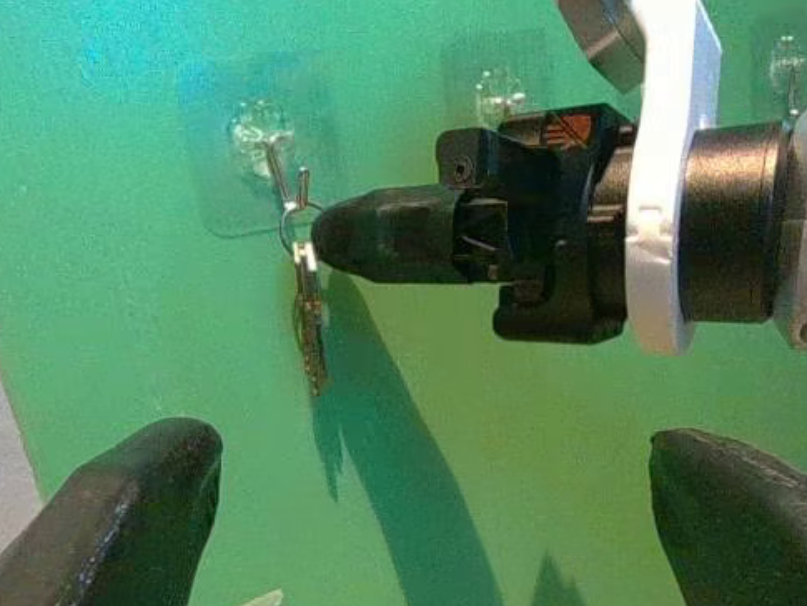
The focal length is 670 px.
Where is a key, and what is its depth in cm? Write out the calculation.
Position in the image: (305, 263)
Edge pixels: (302, 241), (314, 396)
Size in pixels = sqrt((314 - 302)^2 + (396 - 241)^2) = 155 px
True size ≈ 5.1 cm
Depth = focal length * true size / size in pixels = 670 * 5.1 / 155 = 22.0 cm
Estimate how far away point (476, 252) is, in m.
0.159
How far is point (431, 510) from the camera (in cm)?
26.5
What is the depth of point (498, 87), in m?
0.242
